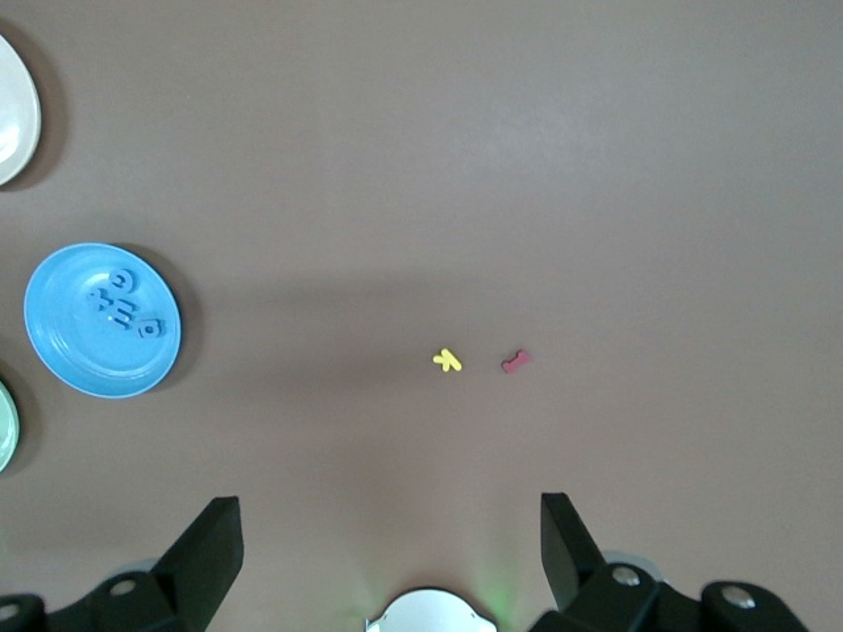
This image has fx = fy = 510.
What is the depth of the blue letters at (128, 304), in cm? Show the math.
Actual size ~ 8.9 cm
Edge pixels: (108, 284), (159, 335)
Size in pixels = sqrt((159 - 108)**2 + (335 - 284)**2) = 72 px
Depth = focal length * actual size / size in pixels = 510 * 8.9 / 72 = 63.0 cm
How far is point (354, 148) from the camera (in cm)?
59.2
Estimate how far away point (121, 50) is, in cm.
57.9
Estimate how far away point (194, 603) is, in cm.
11.9
